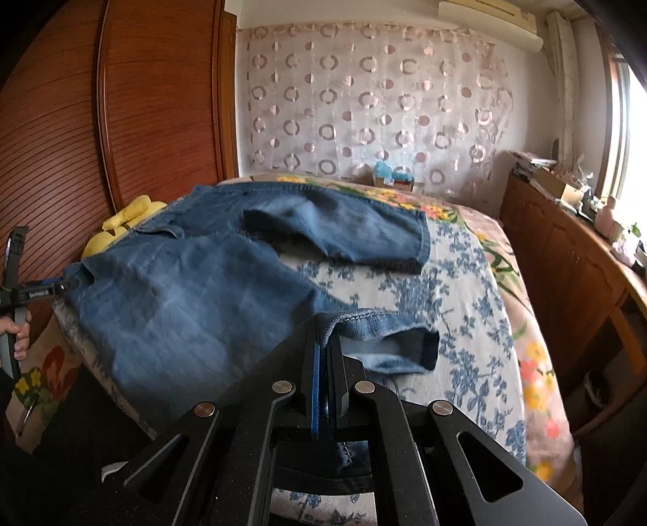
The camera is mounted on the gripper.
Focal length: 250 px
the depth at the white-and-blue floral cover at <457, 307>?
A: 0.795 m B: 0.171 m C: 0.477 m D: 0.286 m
D: 0.286 m
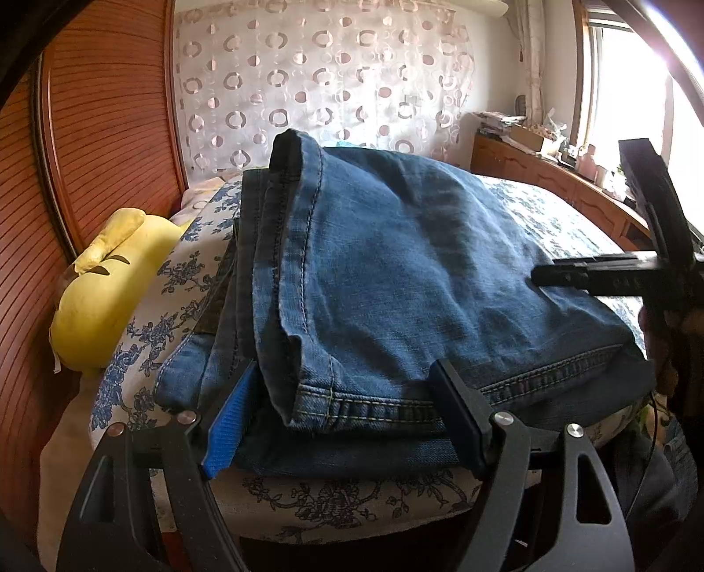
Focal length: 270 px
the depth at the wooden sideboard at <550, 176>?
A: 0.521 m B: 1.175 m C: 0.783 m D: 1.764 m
B: 1.175 m
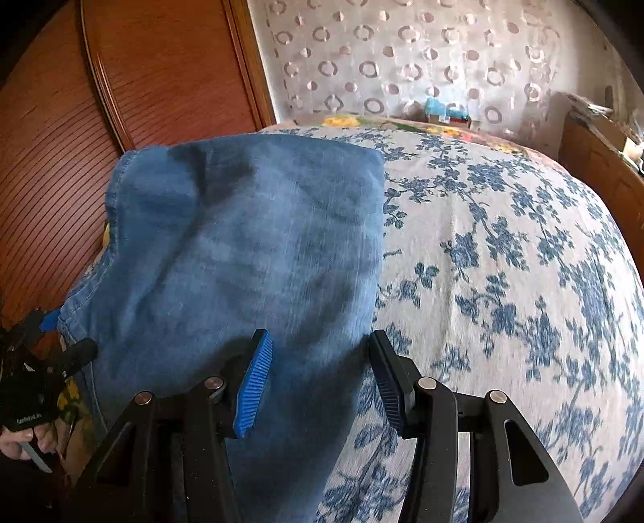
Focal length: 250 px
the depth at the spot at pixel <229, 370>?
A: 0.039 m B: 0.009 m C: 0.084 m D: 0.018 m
C: 0.084 m
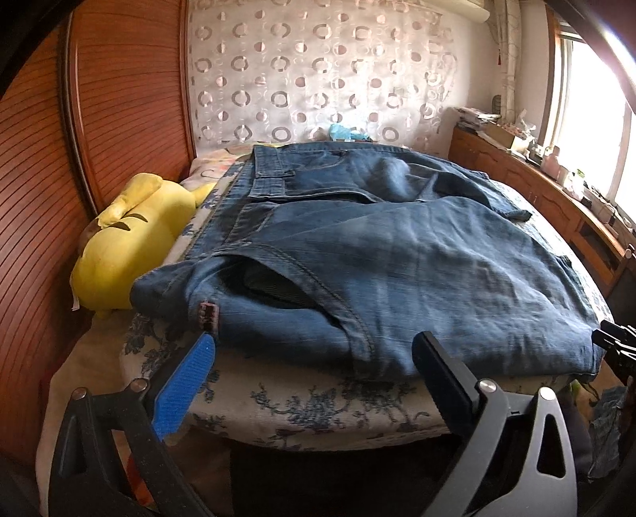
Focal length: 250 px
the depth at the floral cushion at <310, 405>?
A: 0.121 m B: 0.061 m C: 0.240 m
A: 0.121 m
